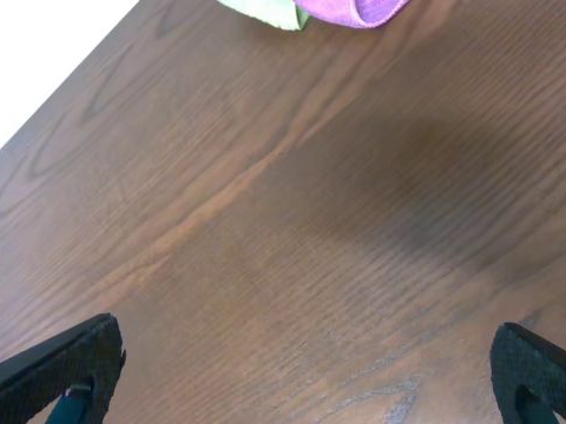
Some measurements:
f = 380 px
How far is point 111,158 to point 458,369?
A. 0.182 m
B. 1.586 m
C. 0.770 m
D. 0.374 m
D.
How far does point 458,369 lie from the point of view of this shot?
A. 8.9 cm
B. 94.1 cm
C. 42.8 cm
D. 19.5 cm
D.
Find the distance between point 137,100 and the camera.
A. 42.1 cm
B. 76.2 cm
A.
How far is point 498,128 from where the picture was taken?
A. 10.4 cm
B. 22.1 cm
B.
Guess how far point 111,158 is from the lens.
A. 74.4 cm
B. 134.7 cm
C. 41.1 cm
C.
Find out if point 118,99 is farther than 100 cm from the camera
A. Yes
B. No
B.
